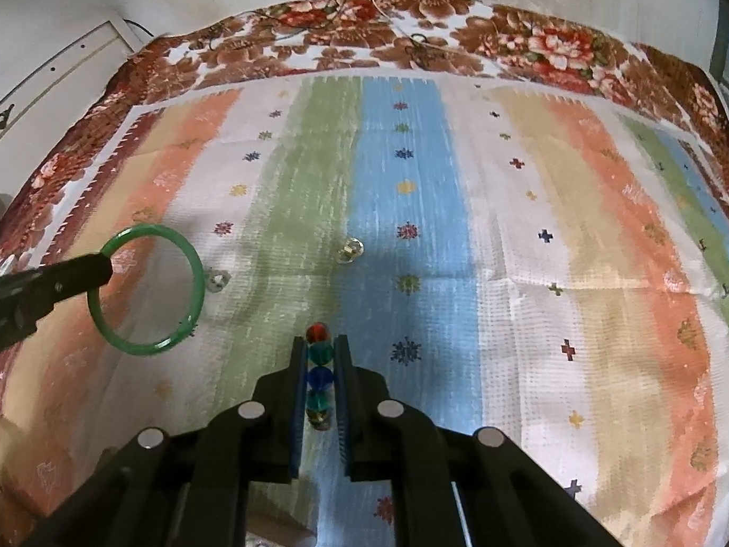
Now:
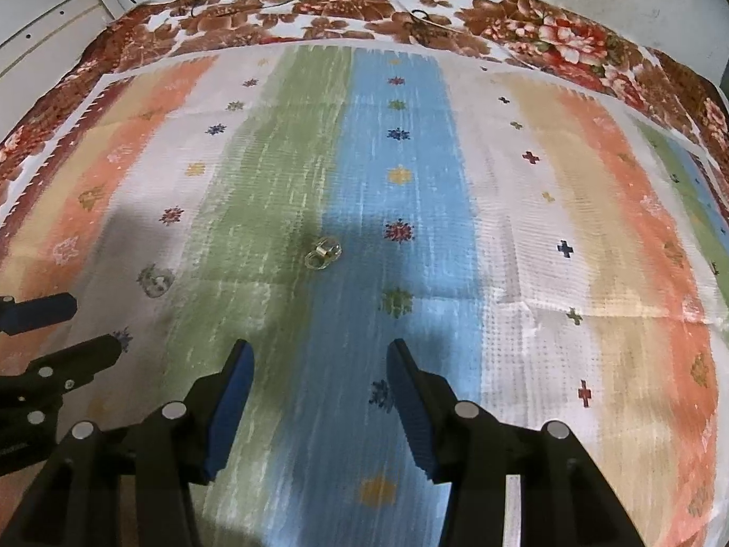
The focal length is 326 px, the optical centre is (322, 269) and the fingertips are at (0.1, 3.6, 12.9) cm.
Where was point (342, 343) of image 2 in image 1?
[367, 316]
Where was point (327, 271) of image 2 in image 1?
[353, 264]
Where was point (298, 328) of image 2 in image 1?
[333, 307]
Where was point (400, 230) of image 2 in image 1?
[408, 230]
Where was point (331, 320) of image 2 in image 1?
[358, 300]
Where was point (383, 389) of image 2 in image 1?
[401, 349]
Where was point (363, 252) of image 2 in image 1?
[381, 248]
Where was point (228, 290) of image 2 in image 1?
[276, 282]
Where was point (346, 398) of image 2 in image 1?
[372, 358]
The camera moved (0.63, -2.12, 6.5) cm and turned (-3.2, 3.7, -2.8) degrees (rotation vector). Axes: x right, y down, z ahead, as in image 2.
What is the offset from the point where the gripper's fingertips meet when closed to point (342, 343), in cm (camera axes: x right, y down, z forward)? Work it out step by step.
Same point in image 1: (367, 316)
Lens distortion: small
With the camera's turn undone = (367, 316) rotated by (3.2, -3.7, 2.8) degrees = (344, 299)
Shift in y = 299 - 343 = -44 px
Pixels from centre = 299 - 269 = 30 px
Depth = (focal length * move down - pixels from centre * move ahead) / shift = (326 * (-2.12) - 30 * 6.5) / (-44) = (-691.12 - 195) / (-44) = -886.12 / (-44) = 20.1 cm
Right of the camera = (x - centre x) * depth / focal length = (342 - 322) * 20.1 / 326 = 1.2 cm
Down from the camera = (y - centre y) * depth / focal length = (343 - 269) * 20.1 / 326 = 4.6 cm
From the fingertips = (right, down, depth) - fingertips = (1.2, 4.6, 20.1) - (0.1, 3.6, 12.9) = (1.1, 1.0, 7.2) cm
Would closing now pinch that exact spot? no
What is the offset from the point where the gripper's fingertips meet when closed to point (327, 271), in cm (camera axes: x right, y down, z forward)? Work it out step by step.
Same point in image 1: (353, 264)
Lens distortion: small
With the camera's turn undone = (353, 264) rotated by (3.2, -3.7, 2.8) degrees = (333, 247)
Shift in y = 247 - 271 = -24 px
Pixels from centre = 247 - 269 = -22 px
Depth = (focal length * move down - pixels from centre * move ahead) / shift = (326 * (-2.12) - (-22) * 6.5) / (-24) = (-691.12 - (-143)) / (-24) = -548.12 / (-24) = 22.8 cm
Right of the camera = (x - centre x) * depth / focal length = (327 - 322) * 22.8 / 326 = 0.3 cm
Down from the camera = (y - centre y) * depth / focal length = (271 - 269) * 22.8 / 326 = 0.1 cm
From the fingertips = (right, down, depth) - fingertips = (0.3, 0.1, 22.8) - (0.1, 3.6, 12.9) = (0.2, -3.5, 9.9) cm
Would closing now pinch that exact spot? no
